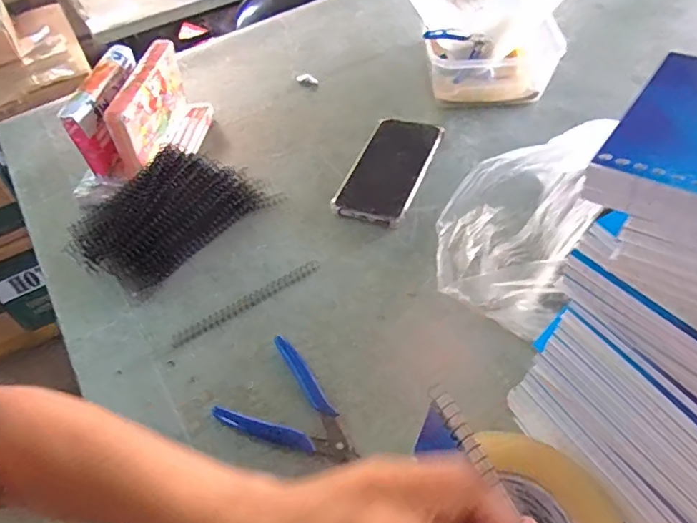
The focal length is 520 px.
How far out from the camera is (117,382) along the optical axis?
0.463 metres

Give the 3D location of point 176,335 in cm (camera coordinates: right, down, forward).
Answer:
(-16.3, 7.0, 48.2)

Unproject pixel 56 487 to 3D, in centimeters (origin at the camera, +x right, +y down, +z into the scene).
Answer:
(-16.0, 12.4, 27.3)

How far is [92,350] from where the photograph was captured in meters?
0.486

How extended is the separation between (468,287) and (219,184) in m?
0.293

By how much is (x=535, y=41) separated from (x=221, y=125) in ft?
1.382

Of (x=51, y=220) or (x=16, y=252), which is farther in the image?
(x=16, y=252)

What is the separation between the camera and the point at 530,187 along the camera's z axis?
56.3 cm

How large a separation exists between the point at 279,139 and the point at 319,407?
0.395 m

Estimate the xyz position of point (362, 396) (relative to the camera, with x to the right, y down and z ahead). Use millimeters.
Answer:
(10, 111, 431)

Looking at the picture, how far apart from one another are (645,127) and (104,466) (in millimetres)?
297

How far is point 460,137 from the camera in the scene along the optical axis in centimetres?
66.3

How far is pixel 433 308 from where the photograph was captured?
48.2 centimetres

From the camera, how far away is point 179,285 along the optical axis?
0.529 meters

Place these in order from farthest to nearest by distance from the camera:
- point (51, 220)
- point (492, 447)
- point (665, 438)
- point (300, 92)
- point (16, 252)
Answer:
point (16, 252) > point (300, 92) > point (51, 220) > point (492, 447) > point (665, 438)

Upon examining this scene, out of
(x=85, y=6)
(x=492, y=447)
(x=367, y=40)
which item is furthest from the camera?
(x=85, y=6)

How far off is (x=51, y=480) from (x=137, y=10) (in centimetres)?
135.6

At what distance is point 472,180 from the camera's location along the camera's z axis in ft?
1.730

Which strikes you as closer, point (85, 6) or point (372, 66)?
point (372, 66)

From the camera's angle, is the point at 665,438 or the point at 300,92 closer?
the point at 665,438

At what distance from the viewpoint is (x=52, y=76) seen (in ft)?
3.673

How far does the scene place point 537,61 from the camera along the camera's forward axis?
0.688 meters

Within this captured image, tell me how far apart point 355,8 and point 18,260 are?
3.474 ft
